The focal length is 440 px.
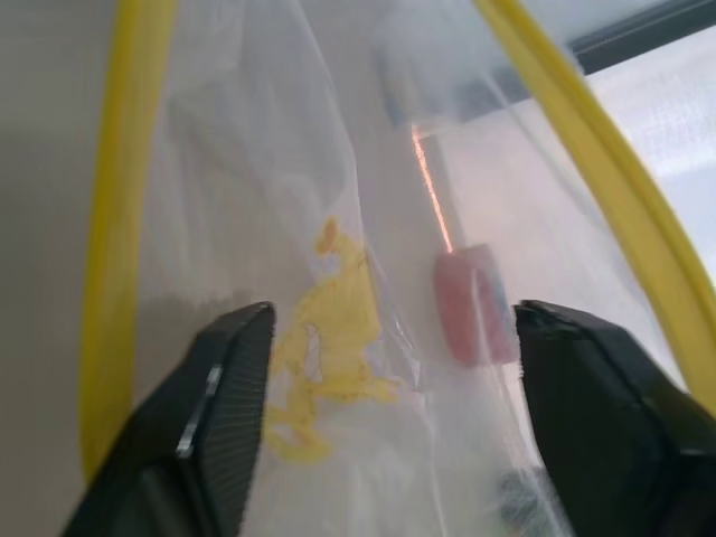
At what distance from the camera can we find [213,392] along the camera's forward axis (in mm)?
65

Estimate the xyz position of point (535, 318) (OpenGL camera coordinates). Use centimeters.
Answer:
(3.8, -1.0, -9.0)

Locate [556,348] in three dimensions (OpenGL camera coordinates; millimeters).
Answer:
(37, -14, -79)

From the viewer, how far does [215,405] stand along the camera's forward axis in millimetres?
64

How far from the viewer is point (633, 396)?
6.3 cm

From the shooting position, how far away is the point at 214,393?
0.065 metres

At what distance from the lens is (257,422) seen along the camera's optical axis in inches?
3.35

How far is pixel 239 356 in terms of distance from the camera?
0.075m

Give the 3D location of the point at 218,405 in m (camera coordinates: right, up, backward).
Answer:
(-0.020, -0.020, -0.064)

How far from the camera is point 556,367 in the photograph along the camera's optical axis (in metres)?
0.079

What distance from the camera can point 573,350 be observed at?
7.4 cm

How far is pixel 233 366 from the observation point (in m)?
0.071
